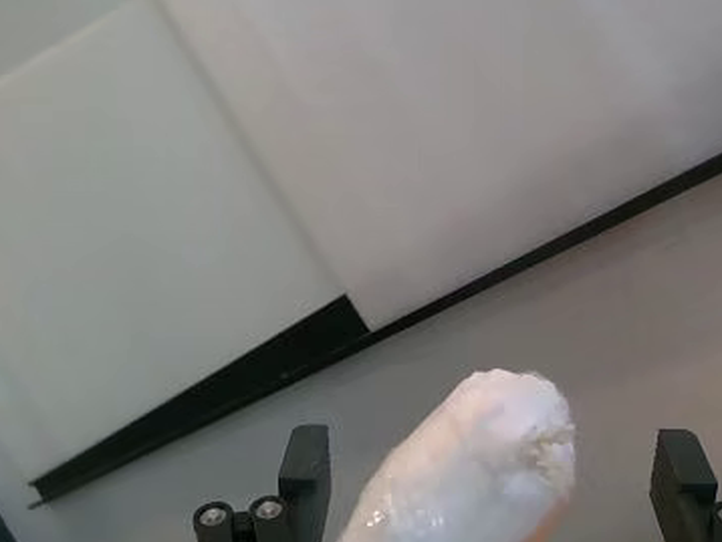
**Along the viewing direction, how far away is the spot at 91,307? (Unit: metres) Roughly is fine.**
1.20 m

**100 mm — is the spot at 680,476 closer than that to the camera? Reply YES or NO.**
NO

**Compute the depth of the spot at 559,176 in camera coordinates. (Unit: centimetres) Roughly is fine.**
56 cm

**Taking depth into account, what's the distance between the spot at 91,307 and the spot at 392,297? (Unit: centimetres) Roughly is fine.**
63 cm

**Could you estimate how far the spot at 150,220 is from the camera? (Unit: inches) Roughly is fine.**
39 in

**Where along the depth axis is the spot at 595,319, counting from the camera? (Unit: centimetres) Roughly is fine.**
62 cm

